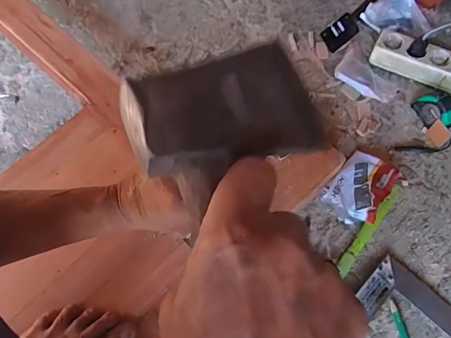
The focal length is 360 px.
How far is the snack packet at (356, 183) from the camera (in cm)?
61.1
